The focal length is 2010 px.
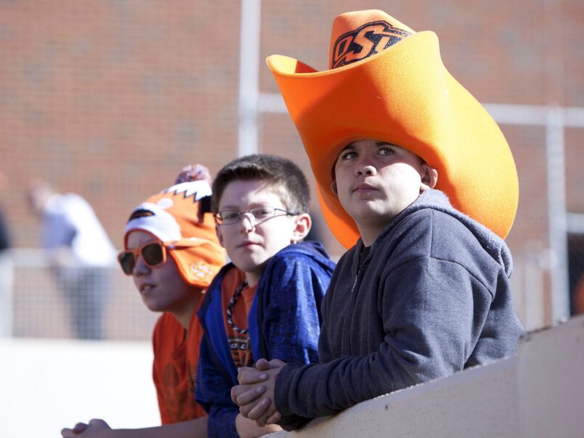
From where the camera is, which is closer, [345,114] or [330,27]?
[345,114]

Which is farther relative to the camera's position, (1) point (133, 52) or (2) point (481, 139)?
(1) point (133, 52)

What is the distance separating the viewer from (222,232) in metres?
7.43

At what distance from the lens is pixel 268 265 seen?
6.94 m

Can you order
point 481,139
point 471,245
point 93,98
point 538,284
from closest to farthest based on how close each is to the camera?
point 471,245 → point 481,139 → point 538,284 → point 93,98

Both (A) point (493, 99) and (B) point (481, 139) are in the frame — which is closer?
(B) point (481, 139)

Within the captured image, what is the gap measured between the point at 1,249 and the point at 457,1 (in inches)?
333

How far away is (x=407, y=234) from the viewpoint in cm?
494

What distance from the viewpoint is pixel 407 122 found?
532cm

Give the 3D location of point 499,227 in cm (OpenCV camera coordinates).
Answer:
(60, 3, 586)

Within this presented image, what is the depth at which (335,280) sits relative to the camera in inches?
228

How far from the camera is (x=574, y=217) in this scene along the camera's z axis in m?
18.6

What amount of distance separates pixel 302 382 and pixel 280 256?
200 centimetres

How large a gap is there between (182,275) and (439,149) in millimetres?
3211

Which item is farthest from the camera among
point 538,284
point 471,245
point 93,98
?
point 93,98

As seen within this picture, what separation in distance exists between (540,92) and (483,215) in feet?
58.0

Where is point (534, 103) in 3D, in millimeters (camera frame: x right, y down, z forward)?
(2773, -1320, 23074)

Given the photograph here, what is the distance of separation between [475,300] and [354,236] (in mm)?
1710

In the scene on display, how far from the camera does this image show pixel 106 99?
2247cm

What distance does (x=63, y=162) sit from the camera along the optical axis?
73.4 feet

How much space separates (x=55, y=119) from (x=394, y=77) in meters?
17.4

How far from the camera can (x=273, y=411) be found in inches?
202

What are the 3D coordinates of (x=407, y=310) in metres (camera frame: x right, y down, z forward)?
(0.27, 0.21, 4.62)
